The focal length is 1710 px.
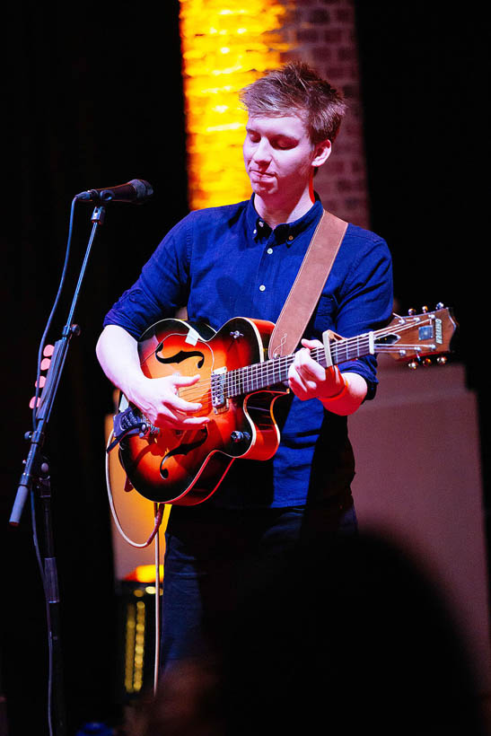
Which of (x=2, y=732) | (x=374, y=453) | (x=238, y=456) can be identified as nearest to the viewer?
(x=238, y=456)

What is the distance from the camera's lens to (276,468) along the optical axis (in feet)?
15.7

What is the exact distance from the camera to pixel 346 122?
883cm

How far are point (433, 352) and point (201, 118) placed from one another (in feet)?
15.0

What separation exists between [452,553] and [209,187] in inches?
85.5

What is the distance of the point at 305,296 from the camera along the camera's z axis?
15.5 ft

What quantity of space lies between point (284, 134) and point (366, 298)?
52 centimetres

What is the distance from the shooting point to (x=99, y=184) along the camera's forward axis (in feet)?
25.3

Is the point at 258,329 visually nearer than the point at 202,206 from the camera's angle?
Yes

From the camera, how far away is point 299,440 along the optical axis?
4.82 metres

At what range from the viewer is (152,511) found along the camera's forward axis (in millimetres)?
7445

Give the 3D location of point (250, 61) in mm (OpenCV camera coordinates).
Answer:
(27, -1528, 8500)

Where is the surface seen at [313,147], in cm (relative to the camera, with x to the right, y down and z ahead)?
(19, -63, 485)

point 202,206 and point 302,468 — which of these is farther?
point 202,206

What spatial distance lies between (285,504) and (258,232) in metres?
0.87

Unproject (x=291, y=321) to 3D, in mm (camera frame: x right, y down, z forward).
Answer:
(126, -127, 4695)

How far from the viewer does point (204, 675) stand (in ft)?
5.42

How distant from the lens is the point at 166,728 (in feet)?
5.15

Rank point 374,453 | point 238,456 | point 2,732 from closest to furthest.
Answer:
point 238,456, point 2,732, point 374,453

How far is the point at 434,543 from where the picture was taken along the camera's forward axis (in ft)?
27.2

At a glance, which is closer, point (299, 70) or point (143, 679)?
point (299, 70)

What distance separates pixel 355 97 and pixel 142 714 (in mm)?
7306

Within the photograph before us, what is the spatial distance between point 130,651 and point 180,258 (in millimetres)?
2542
